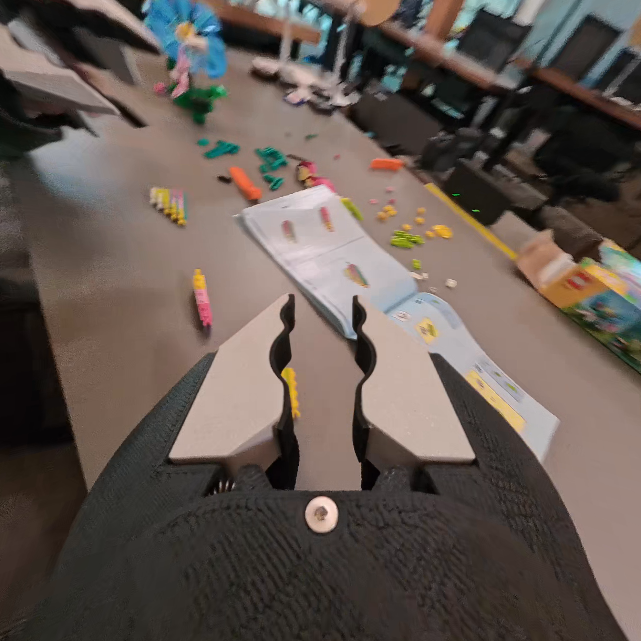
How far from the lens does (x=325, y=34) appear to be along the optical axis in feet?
2.691

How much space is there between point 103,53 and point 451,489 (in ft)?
1.135

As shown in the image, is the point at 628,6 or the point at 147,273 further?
the point at 628,6

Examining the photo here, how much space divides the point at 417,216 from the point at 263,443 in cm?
47.2

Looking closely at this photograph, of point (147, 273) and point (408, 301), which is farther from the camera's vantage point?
point (408, 301)

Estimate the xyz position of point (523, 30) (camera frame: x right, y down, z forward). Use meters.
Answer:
(1.326, -1.893, 1.797)

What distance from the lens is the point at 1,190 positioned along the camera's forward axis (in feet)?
3.598

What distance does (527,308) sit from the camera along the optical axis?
1.251 ft

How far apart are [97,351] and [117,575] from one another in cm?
19.7

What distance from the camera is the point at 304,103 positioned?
62.8 centimetres

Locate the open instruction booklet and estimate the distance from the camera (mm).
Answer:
(327, 249), 323 mm

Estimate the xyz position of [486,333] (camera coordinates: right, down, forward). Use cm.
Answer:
(19.8, 1.5, 32.5)

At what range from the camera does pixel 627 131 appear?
3.888ft

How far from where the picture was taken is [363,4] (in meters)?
0.559

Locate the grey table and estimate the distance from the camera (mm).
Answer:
(119, 263), 244 mm

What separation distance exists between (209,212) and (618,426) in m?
0.504

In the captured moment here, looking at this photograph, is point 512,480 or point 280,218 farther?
point 280,218

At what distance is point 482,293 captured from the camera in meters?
0.373

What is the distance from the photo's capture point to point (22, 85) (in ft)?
0.585

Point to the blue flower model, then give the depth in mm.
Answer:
[187, 52], 370 mm
